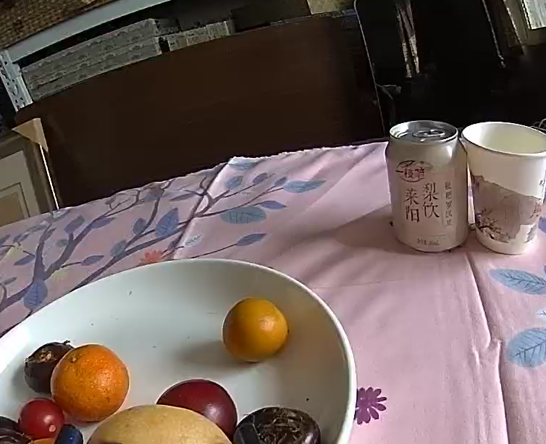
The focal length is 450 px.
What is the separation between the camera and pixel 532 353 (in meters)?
0.23

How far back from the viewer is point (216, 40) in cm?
104.0

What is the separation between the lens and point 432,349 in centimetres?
24.9

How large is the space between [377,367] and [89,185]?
3.543 ft

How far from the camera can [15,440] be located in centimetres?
18.5

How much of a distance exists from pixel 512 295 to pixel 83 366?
279mm

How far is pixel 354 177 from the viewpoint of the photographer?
0.48 m

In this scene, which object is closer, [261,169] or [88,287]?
[88,287]

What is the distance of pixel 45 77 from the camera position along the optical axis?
109.3 cm

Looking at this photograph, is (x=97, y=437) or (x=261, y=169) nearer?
(x=97, y=437)

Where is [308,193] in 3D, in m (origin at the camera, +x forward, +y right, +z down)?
(0.460, 0.037, -0.030)

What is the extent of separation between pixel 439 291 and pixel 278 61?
88.5 centimetres

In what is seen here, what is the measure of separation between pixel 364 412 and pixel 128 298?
0.20m

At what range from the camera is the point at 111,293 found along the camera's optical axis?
32.2 cm

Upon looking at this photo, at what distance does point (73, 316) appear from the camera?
1.009 ft

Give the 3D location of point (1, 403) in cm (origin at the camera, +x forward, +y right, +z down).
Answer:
(24.4, -18.3, 12.0)

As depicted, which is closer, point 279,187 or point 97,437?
point 97,437

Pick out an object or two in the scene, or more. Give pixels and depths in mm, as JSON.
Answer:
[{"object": "paper cup", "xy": [508, 185], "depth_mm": 288}, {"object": "plate", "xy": [171, 301], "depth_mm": 316}, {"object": "drink can", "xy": [426, 185], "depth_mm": 315}]
